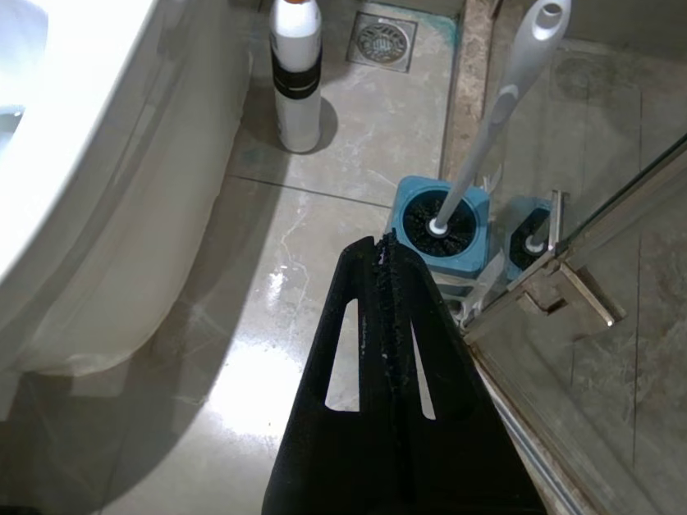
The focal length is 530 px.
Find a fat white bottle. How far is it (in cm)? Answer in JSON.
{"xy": [294, 13], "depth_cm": 50.7}
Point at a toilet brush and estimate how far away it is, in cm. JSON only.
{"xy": [440, 212], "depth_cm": 51.8}
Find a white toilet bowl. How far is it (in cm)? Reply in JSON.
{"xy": [64, 65], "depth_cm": 31.7}
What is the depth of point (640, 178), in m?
0.282
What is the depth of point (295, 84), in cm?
58.6
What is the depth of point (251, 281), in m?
0.675
